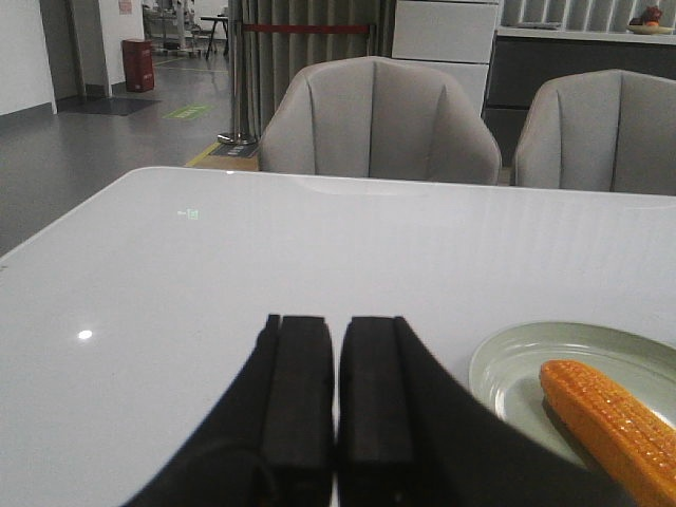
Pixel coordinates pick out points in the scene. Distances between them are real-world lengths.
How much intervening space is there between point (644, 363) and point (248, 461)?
1.414 feet

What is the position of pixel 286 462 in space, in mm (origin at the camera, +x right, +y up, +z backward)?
(-7, -32, -71)

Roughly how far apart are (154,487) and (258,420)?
0.017 meters

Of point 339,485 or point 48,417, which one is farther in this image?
point 48,417

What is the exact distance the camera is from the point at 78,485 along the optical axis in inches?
12.01

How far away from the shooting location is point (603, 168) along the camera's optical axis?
1.124 metres

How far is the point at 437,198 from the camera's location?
80.2cm

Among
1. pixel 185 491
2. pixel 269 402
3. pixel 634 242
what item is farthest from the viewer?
pixel 634 242

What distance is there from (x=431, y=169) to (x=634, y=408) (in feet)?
2.667

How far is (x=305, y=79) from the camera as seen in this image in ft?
3.560

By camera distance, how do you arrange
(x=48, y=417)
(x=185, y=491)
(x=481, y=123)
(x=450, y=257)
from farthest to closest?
(x=481, y=123)
(x=450, y=257)
(x=48, y=417)
(x=185, y=491)

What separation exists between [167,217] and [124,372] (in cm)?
31.5

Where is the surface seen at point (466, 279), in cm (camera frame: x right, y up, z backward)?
(13.7, -5.3, -55.8)

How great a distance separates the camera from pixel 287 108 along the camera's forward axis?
1049mm

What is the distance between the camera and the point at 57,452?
0.326 meters

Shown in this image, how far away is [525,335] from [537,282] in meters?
0.153

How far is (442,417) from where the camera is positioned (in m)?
0.076

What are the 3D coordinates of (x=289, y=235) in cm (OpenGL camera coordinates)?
(-6.1, -0.6, -64.9)

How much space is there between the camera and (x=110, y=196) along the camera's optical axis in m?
0.733

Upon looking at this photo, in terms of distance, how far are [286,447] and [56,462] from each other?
0.317 m

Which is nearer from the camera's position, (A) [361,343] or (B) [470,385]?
(A) [361,343]

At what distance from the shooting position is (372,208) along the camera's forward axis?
0.747m

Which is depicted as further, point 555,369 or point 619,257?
point 619,257
